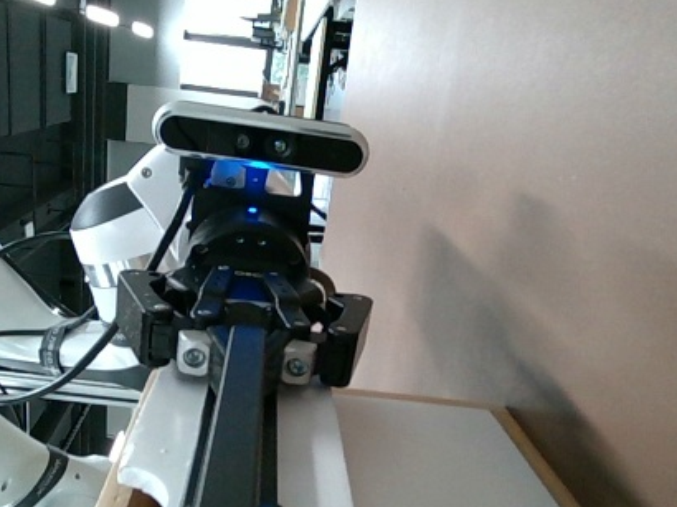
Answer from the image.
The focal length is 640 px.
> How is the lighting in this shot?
The scene is well lit, though the bright area at the top is washed out and a soft shadow falls across the tan surface.
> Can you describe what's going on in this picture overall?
A black gripper with a silver-edged camera bar above it fills the middle of the view, with parts of a white robot arm and black cables on the left. A broad, plain pinkish-tan surface takes up the right side, and a white panel with a wood-colored edge sits near the bottom. Bright lights and a bright window-like area show in the background at the top.
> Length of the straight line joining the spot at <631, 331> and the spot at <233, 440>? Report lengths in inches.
Approximately 7.3 inches.
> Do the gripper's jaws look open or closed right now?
It's hard to tell for certain, because a long dark bar covers the space between the jaws.
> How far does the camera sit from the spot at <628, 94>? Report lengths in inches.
About 12.0 inches.
